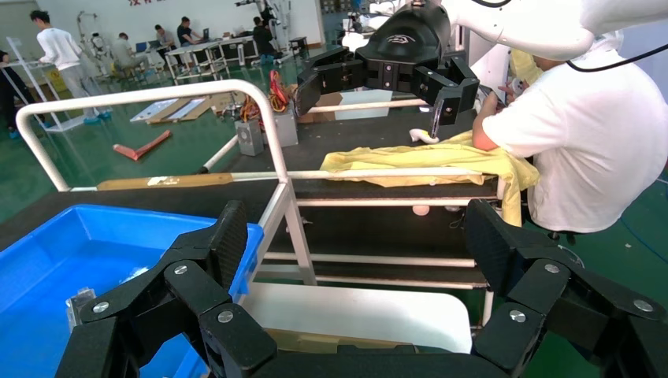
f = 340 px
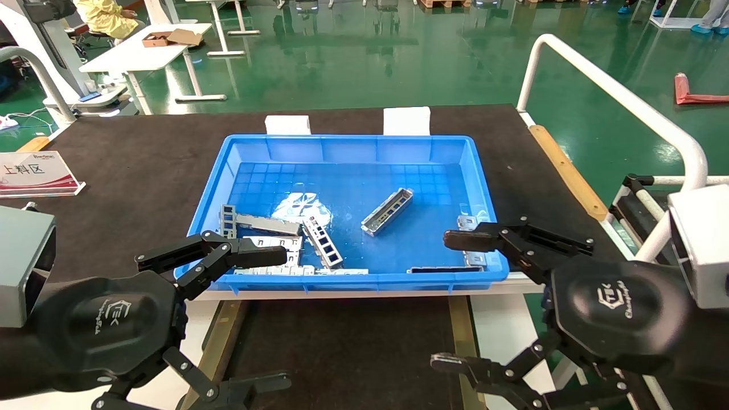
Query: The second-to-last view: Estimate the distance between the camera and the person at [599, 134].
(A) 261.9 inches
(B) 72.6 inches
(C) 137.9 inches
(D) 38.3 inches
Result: (D) 38.3 inches
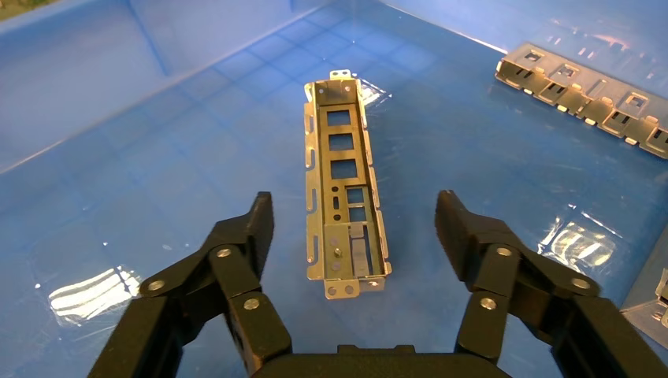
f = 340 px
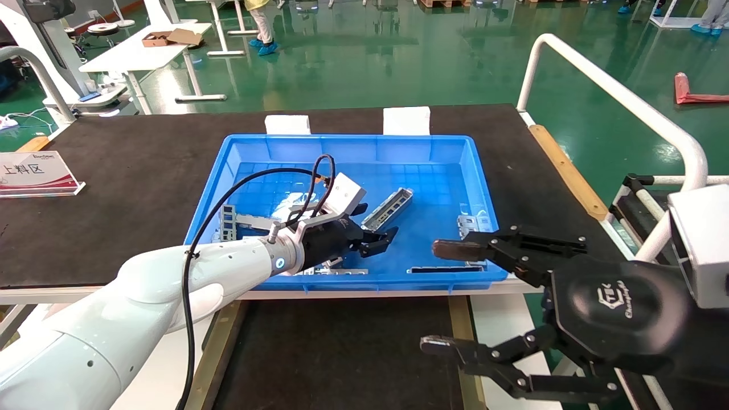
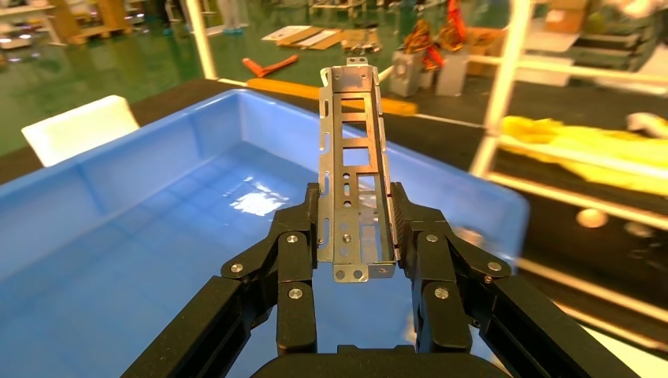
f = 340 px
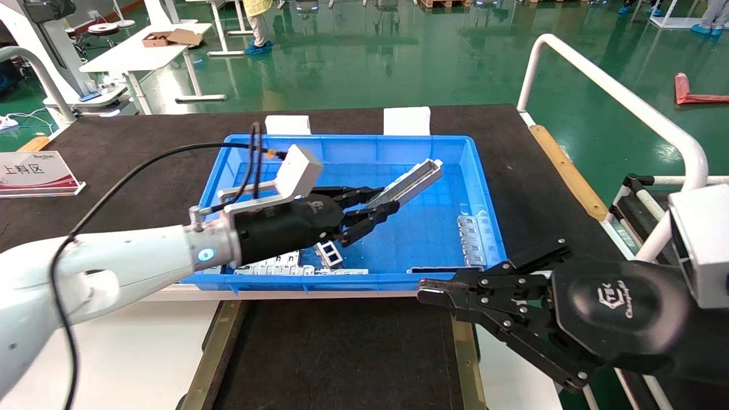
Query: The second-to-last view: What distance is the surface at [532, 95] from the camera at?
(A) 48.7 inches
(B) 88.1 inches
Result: (A) 48.7 inches
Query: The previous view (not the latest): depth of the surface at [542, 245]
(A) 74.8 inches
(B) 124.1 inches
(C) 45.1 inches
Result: (C) 45.1 inches
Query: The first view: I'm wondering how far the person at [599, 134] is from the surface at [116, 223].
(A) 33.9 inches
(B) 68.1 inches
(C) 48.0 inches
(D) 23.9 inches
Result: (C) 48.0 inches
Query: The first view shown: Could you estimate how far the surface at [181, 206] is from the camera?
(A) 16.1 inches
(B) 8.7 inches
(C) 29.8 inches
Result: (C) 29.8 inches
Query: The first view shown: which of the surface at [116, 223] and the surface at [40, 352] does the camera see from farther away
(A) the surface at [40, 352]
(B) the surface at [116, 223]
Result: (B) the surface at [116, 223]
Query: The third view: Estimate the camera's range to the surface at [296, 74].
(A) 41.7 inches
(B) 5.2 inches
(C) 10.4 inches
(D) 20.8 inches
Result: (C) 10.4 inches
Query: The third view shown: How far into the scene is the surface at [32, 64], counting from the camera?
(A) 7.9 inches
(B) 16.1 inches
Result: (A) 7.9 inches
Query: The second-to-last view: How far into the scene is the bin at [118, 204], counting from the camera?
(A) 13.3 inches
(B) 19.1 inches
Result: (A) 13.3 inches
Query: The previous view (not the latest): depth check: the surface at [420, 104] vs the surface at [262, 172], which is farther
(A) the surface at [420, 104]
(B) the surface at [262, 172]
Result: (A) the surface at [420, 104]
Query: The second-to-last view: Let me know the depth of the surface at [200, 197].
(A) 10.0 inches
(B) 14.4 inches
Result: (B) 14.4 inches
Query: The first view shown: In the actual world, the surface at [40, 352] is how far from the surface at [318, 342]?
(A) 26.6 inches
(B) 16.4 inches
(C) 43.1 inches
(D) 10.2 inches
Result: (B) 16.4 inches
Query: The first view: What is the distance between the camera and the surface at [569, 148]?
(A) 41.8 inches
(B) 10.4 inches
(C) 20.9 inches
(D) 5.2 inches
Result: (A) 41.8 inches
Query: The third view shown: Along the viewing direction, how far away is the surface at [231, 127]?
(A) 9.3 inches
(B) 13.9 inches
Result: (A) 9.3 inches
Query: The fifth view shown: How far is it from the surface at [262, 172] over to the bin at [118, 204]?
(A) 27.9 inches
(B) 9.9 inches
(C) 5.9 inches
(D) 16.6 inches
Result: (C) 5.9 inches
